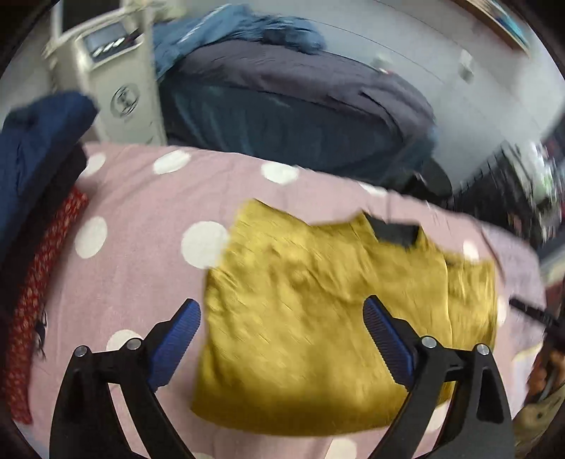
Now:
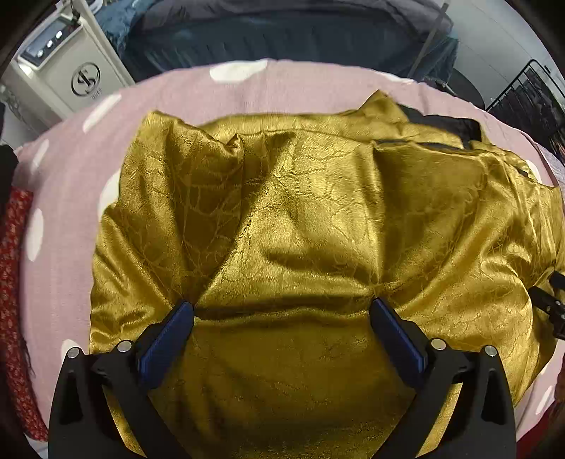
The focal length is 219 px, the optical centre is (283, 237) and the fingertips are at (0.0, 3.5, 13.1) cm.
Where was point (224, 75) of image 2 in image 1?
[272, 174]
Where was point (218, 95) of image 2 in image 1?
[270, 191]
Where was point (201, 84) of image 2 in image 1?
[257, 177]
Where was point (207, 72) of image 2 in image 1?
[260, 167]
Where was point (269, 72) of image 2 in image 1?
[299, 181]
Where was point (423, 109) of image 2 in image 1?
[386, 215]
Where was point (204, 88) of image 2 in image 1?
[260, 182]
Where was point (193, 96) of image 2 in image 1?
[253, 185]
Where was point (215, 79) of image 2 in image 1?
[266, 177]
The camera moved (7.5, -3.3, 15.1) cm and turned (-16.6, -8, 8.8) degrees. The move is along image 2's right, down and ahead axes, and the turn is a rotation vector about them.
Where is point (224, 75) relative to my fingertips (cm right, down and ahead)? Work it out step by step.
In image 1: (272, 174)
Lens distortion: too large to triangulate
Depth by eye: about 19.9 cm
Right of the camera: about -7.0 cm
Down from the camera: about -19.2 cm
Offset = (right, down, depth) - fingertips = (-7.0, -19.2, 19.9) - (0.0, 3.5, 13.1) = (-7.0, -22.7, 6.8) cm
Between the fingers? no
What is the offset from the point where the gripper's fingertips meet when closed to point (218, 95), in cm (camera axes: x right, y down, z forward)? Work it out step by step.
In image 1: (270, 191)
Lens distortion: too large to triangulate
Depth by eye: about 18.8 cm
Right of the camera: about -6.8 cm
Down from the camera: about -14.9 cm
Offset = (right, down, depth) - fingertips = (-6.8, -14.9, 18.8) - (0.0, 3.5, 13.1) = (-6.8, -18.4, 5.7) cm
Between the fingers? no
